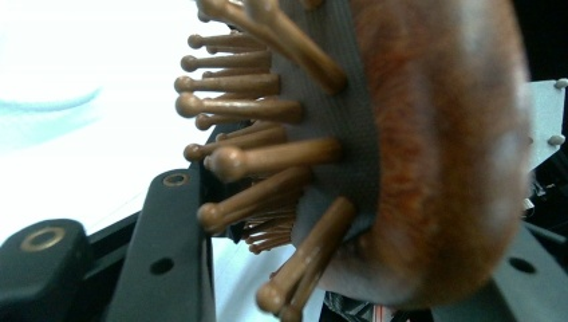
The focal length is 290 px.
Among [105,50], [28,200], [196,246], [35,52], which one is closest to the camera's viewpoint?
[196,246]

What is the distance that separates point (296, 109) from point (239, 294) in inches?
8.23

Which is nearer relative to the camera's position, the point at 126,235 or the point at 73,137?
the point at 126,235

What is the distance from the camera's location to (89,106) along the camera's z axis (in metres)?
0.24

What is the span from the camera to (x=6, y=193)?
0.17 metres

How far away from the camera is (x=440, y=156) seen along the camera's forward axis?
43 mm

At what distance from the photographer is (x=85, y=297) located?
0.06 metres

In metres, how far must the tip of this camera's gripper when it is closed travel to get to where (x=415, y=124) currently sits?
0.07

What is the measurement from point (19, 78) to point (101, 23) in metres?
0.13

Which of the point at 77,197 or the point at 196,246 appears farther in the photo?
the point at 77,197

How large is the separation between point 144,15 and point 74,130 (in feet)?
0.72

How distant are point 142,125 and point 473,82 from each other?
0.917 ft

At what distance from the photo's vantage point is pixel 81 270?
0.06 meters

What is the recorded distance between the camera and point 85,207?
0.646 ft

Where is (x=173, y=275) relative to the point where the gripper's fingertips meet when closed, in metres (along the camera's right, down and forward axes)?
(-0.025, 0.026, -0.054)

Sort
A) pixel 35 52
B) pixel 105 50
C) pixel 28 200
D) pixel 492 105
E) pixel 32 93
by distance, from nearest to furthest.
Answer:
pixel 492 105 < pixel 28 200 < pixel 32 93 < pixel 35 52 < pixel 105 50

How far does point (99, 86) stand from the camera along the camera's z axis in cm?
26.0

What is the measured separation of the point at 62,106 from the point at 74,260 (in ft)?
0.71

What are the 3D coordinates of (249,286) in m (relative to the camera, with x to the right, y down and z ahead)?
(-0.030, 0.109, 0.253)

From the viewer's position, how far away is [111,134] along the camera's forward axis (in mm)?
242

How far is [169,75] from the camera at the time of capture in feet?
1.11

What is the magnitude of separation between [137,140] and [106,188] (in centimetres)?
5.8

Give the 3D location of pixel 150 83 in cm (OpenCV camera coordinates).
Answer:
(-14.2, -8.2, 30.8)

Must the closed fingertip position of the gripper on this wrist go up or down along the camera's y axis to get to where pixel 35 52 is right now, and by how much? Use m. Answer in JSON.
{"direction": "up", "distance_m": 0.083}

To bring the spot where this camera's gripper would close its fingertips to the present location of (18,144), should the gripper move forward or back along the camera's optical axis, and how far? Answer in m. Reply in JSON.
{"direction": "forward", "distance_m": 0.082}

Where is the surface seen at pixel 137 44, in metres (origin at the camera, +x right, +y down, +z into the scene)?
(-0.166, -0.131, 0.326)

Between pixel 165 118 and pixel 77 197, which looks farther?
pixel 165 118
